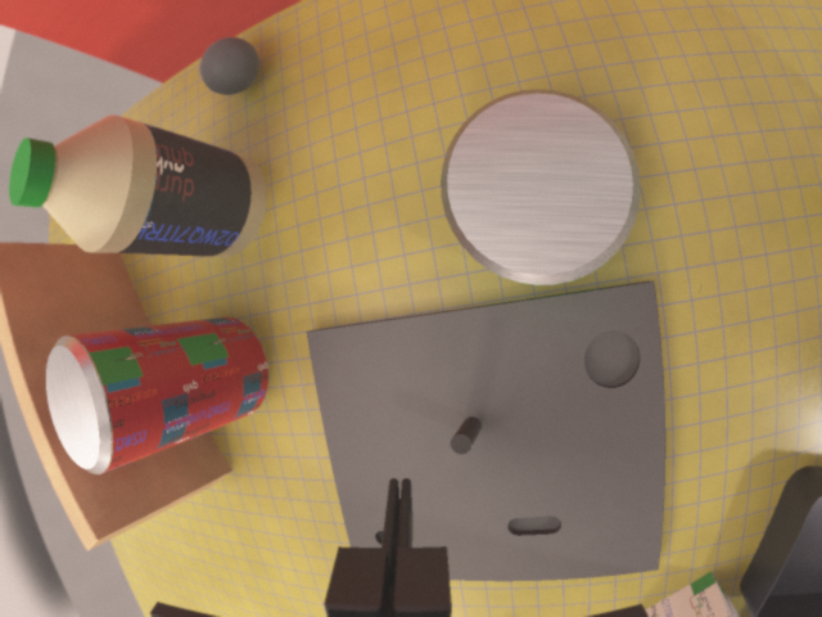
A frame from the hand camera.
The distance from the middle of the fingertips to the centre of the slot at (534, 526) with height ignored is 65 mm.
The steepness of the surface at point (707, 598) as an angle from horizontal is 90°.
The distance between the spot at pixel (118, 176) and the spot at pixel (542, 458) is 234 mm.
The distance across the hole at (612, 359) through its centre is 27 mm.
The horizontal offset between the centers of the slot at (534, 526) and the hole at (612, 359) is 94 mm.
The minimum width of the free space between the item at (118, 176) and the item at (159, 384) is 38 mm.
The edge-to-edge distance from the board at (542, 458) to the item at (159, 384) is 35 mm.
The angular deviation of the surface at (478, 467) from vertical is 90°.
